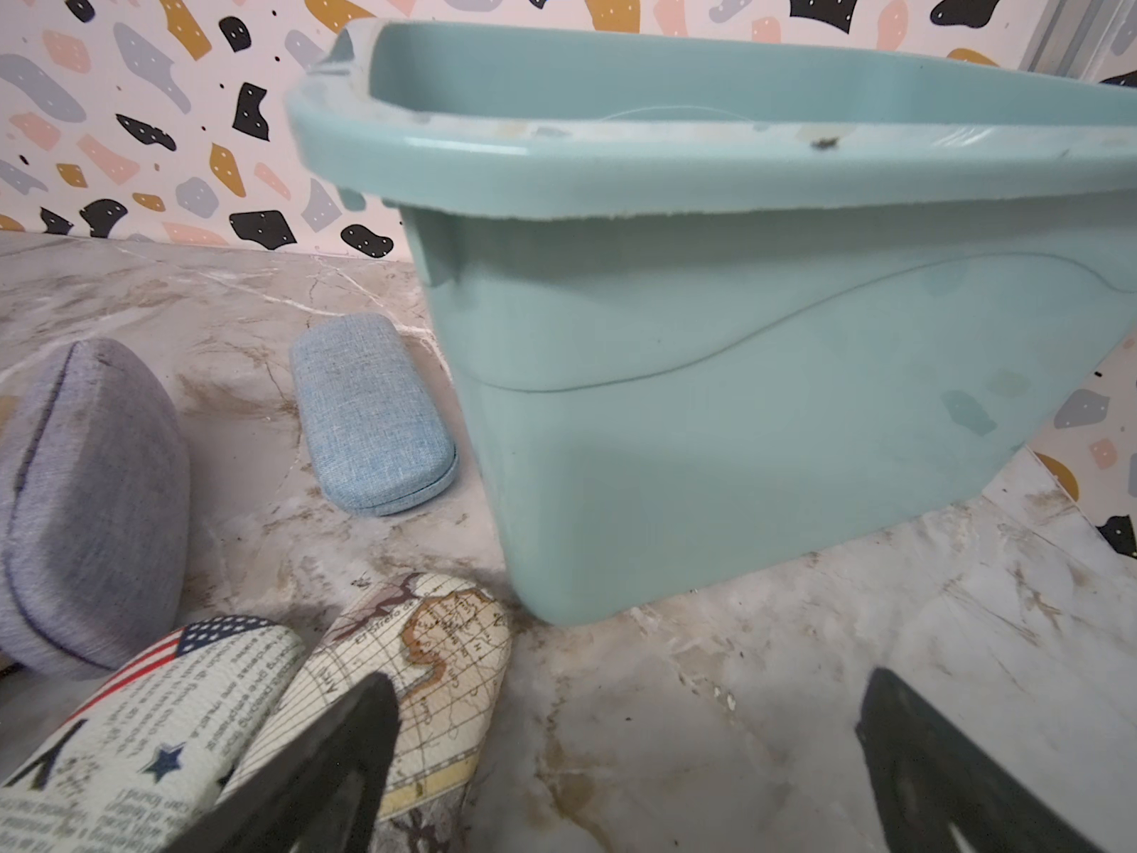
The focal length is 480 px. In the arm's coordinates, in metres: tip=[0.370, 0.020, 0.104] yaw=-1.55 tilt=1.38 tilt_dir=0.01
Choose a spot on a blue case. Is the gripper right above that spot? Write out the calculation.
Blue case: at (381, 448)
Going straight down, the gripper lands at: (613, 839)
Error right in the picture ≈ -0.112 m
Error up in the picture ≈ 0.121 m
Picture right, in the arm's axes = (cos(yaw), sin(yaw)) = (cos(-1.55), sin(-1.55)) = (0.021, -1.000)
Picture up, in the arm's axes = (-sin(yaw), cos(yaw)) = (1.000, 0.021)
Move = error right × picture right + error up × picture up = -0.112 × (0.021, -1.000) + 0.121 × (1.000, 0.021) = (0.119, 0.115) m
New position = tip + move = (0.370, 0.020) + (0.119, 0.115) = (0.489, 0.135) m
Length of the move = √(0.119² + 0.115²) = 0.165 m
Lined up (within 0.02 m)? 0.165 ≥ 0.02, so no
